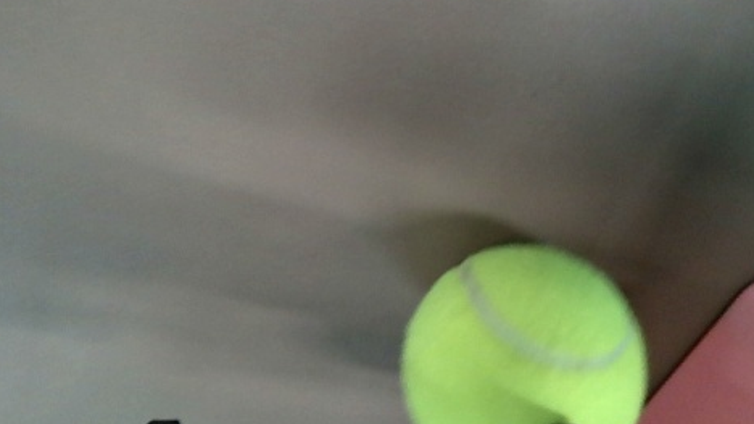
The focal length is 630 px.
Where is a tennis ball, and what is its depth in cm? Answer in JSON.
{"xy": [524, 344], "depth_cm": 13.5}
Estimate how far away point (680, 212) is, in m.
0.155
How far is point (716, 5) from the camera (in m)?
0.128
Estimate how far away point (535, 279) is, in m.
0.142
